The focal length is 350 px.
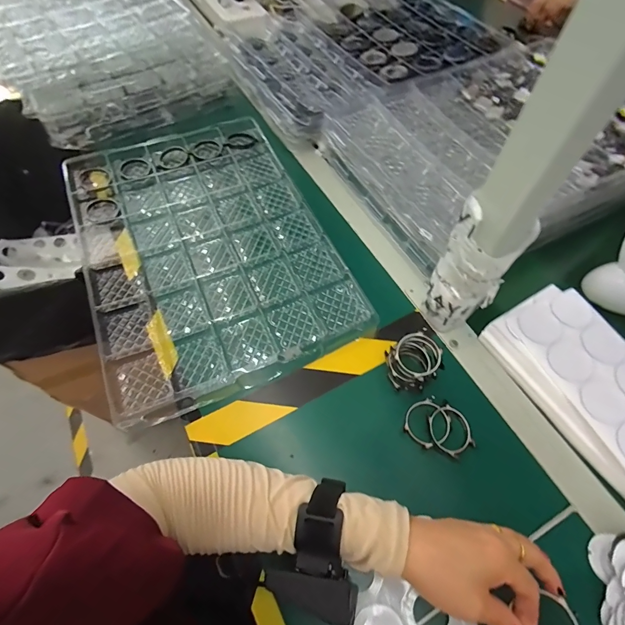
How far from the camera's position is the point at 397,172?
472 millimetres

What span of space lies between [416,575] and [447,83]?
0.658m

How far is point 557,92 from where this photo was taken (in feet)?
0.711

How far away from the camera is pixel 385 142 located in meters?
0.506

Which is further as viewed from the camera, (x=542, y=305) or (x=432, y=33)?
(x=432, y=33)

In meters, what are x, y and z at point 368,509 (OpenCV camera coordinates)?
(0.042, 0.150, 0.260)

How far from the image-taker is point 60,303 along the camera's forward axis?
66.0cm

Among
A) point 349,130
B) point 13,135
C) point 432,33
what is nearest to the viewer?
point 349,130

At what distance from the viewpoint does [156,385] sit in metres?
0.380

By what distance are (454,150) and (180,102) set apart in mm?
456

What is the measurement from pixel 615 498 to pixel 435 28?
2.590ft

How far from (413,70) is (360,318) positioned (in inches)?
17.54

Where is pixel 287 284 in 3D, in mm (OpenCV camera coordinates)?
(-32, -34, 455)

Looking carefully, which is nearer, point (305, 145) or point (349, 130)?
point (349, 130)

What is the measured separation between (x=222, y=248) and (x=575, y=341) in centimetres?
43.2

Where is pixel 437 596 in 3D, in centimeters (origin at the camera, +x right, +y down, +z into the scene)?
(8.6, 19.7, 23.2)

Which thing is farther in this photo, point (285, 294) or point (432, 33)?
point (432, 33)

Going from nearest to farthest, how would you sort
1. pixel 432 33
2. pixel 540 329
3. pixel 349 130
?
pixel 540 329, pixel 349 130, pixel 432 33

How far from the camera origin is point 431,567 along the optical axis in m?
0.236

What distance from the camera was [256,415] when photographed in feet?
1.202

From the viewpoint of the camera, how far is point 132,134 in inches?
23.67

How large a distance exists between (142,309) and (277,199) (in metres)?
0.246

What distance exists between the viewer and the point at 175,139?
1.905ft
